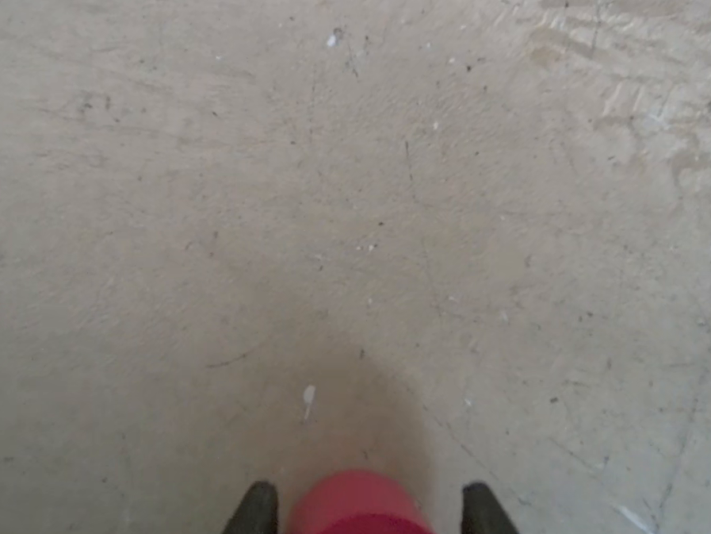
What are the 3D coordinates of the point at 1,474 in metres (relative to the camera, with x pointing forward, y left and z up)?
(0.107, 0.068, -0.036)

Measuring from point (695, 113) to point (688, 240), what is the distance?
32mm

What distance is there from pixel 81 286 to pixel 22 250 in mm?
14

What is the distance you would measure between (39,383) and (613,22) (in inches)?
6.12

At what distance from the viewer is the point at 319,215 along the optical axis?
11.9 cm

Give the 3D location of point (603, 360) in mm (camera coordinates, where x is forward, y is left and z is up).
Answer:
(121, -56, -19)

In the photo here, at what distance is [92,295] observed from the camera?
0.370 ft

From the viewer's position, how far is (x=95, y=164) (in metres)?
0.116

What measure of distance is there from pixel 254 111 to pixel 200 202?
0.023 m

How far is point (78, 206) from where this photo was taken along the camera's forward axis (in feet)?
0.377

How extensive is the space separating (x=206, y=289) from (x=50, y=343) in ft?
0.105

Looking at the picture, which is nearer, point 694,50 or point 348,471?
point 348,471

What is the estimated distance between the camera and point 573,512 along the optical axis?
116mm

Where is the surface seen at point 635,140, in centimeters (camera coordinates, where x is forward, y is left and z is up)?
(12.9, -7.0, 3.0)

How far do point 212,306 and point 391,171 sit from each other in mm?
48

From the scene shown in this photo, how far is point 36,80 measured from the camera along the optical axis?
11.7 centimetres

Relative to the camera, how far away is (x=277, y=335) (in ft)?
0.378

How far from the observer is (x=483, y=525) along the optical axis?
0.085 meters

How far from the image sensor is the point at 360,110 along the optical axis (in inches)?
4.86
